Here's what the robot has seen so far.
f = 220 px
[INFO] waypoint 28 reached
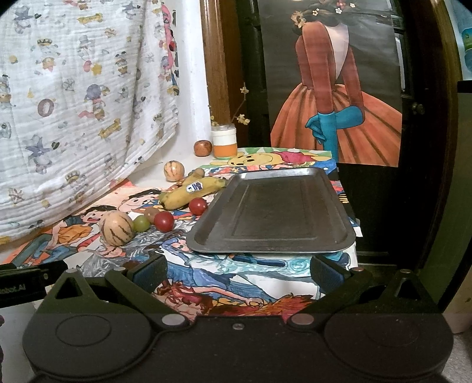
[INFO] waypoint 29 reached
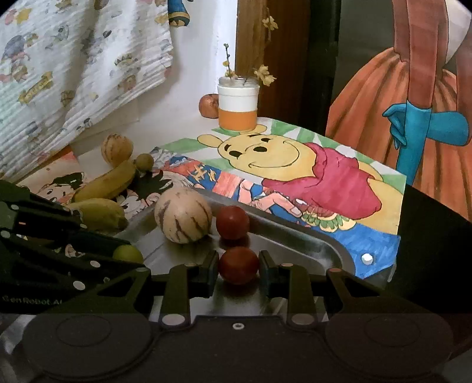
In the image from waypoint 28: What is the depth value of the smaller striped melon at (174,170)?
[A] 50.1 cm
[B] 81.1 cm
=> A
